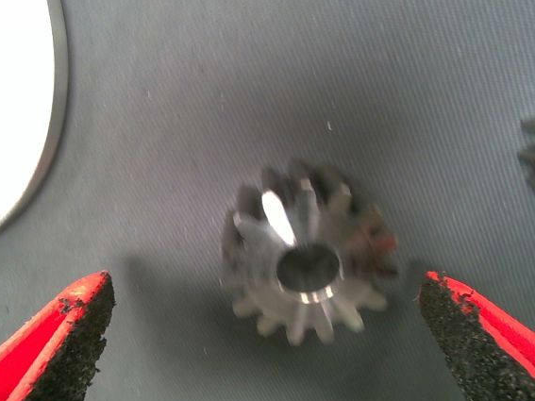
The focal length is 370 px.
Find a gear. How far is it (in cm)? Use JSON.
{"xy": [307, 247], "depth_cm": 8.3}
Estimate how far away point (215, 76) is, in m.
0.10
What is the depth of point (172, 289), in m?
0.12
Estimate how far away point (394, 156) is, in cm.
9.9
